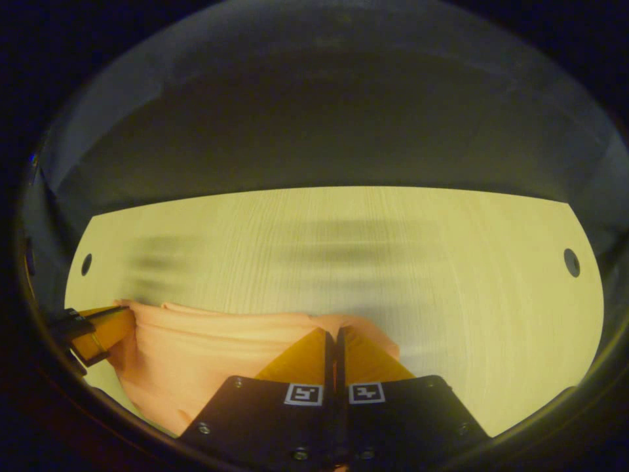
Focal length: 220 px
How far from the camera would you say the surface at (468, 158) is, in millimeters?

208 millimeters

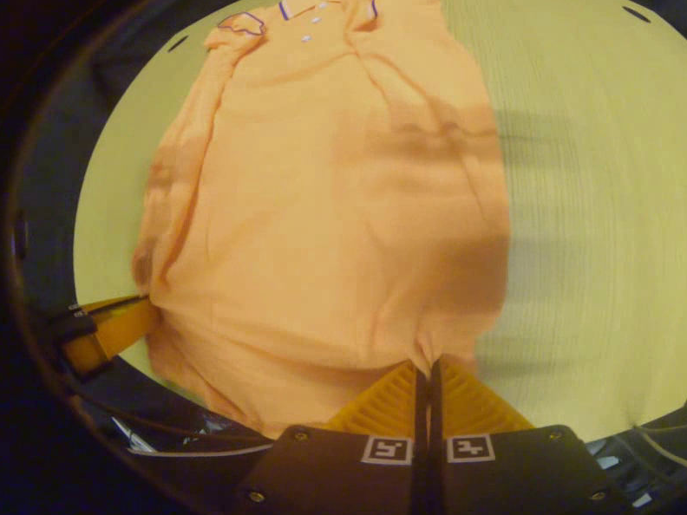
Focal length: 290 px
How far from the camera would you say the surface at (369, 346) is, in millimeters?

145 millimeters

